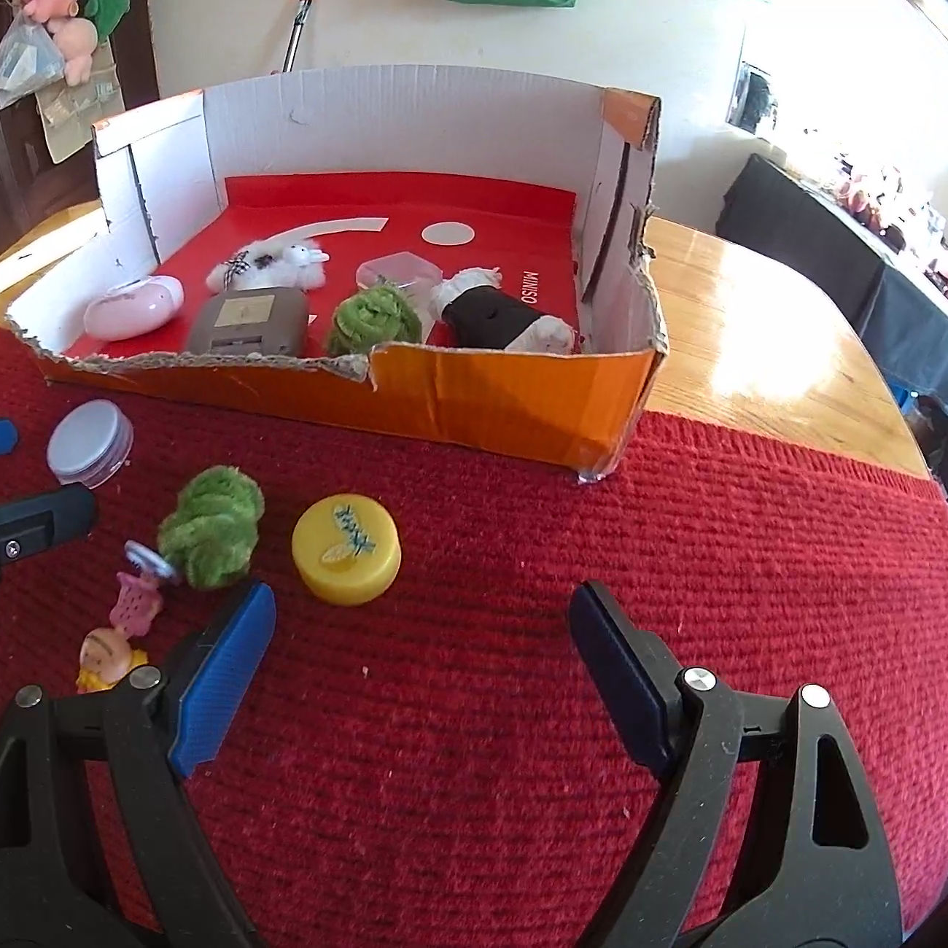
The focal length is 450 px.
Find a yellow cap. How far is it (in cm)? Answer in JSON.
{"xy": [348, 554], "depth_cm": 11.5}
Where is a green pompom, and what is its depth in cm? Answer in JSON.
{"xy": [210, 534], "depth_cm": 10.6}
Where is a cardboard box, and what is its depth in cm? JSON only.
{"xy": [169, 159], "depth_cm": 21.2}
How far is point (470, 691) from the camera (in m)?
0.107
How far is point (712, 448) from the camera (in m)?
0.156
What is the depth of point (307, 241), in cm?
24.6
